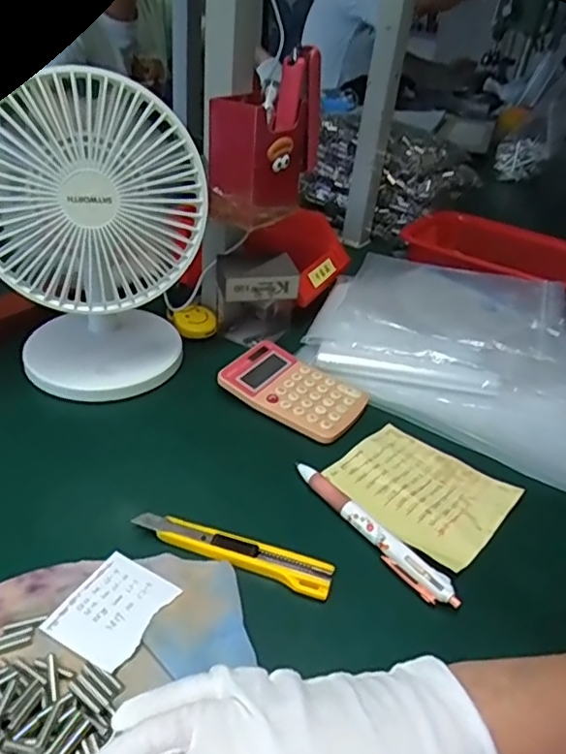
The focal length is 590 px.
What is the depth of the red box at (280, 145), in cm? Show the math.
Edge pixels: (285, 59), (283, 215)
True size across the view ~ 13.2 cm
Apparent size = sqrt((285 - 283)**2 + (215 - 59)**2) = 156 px
Depth = focal length * true size / apparent size = 590 * 13.2 / 156 = 49.9 cm
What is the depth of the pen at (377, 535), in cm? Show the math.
Edge pixels: (297, 469), (460, 603)
True size across the view ~ 14.0 cm
Apparent size = sqrt((460 - 297)**2 + (603 - 469)**2) = 211 px
Depth = focal length * true size / apparent size = 590 * 14.0 / 211 = 39.1 cm
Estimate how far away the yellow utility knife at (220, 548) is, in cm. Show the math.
Edge pixels: (133, 518), (330, 584)
True size across the view ~ 13.0 cm
Apparent size = sqrt((330 - 133)**2 + (584 - 518)**2) = 208 px
Depth = focal length * true size / apparent size = 590 * 13.0 / 208 = 36.9 cm
